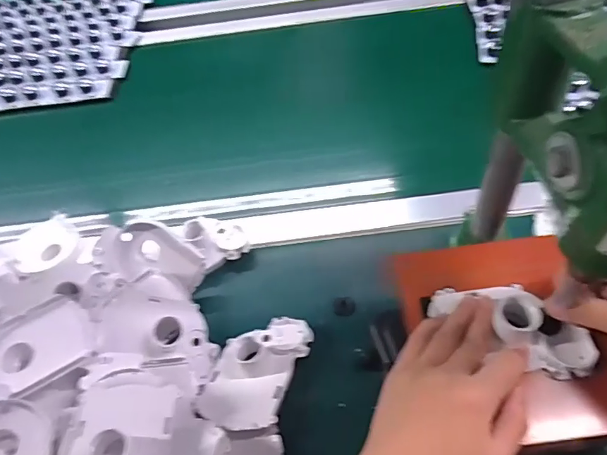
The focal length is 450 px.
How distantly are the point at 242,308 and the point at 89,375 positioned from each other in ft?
0.460

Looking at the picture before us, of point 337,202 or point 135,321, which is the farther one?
point 337,202

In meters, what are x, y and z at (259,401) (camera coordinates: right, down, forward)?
(-0.035, 0.138, 0.362)

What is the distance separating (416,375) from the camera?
27.7 centimetres

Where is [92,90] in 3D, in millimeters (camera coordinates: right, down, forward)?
(-303, -197, 667)

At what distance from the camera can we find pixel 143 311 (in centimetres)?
40.9

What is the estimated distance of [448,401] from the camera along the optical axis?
10.12 inches

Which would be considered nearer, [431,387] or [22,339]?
[431,387]

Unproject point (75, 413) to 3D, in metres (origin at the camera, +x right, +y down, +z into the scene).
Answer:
(-0.163, 0.133, 0.333)

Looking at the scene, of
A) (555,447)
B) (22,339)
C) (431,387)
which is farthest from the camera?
(22,339)

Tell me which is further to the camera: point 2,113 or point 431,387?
point 2,113

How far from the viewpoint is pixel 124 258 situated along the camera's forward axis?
443 mm

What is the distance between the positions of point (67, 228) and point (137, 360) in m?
0.191

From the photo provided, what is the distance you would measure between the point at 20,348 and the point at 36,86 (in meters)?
0.460

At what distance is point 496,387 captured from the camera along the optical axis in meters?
0.268

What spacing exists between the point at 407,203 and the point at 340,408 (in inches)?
8.90

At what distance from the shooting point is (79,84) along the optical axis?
67.1cm

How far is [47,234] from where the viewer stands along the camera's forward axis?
491 millimetres

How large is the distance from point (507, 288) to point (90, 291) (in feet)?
1.173

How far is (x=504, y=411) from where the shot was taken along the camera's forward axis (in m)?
0.272

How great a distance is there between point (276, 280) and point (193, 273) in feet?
0.272

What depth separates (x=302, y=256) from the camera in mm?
489

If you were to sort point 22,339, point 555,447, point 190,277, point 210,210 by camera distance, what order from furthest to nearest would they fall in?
1. point 210,210
2. point 190,277
3. point 22,339
4. point 555,447
